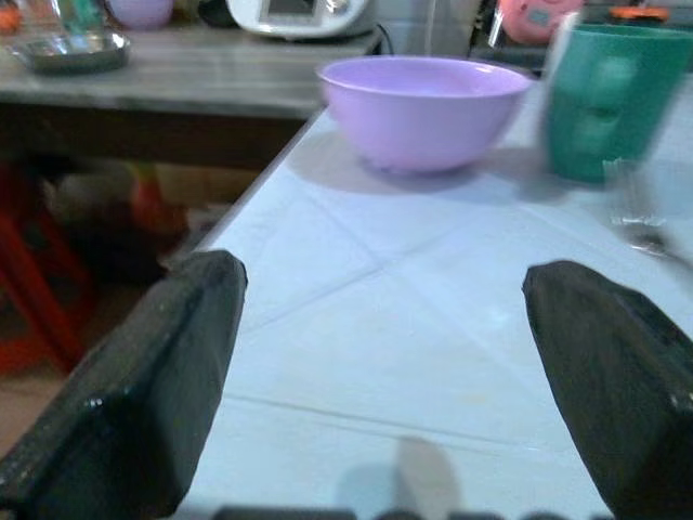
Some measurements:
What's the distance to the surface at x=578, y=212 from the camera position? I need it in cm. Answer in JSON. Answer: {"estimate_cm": 26.3}
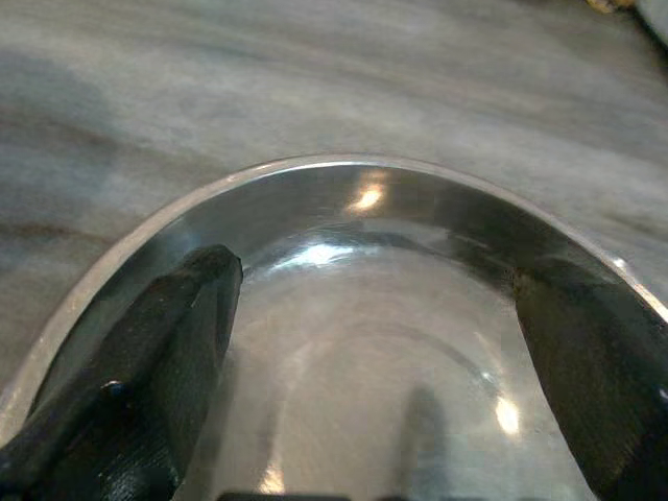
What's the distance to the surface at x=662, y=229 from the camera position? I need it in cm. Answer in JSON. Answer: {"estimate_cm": 17.9}
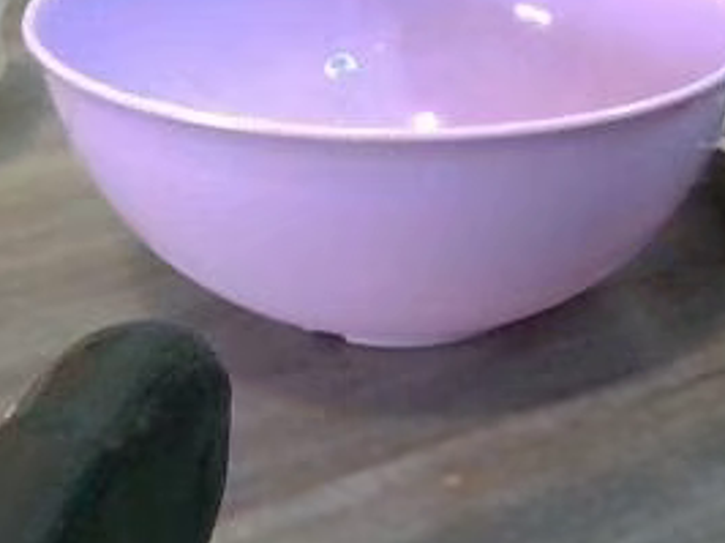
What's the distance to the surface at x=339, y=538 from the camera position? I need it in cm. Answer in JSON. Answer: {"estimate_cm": 17.4}
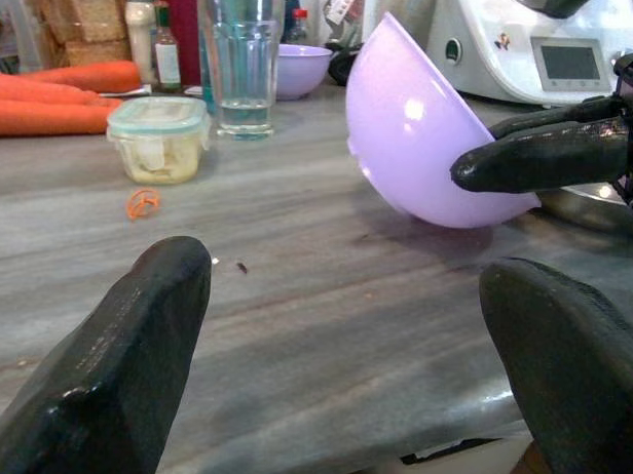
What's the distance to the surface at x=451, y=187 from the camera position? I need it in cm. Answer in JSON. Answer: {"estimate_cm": 19.1}
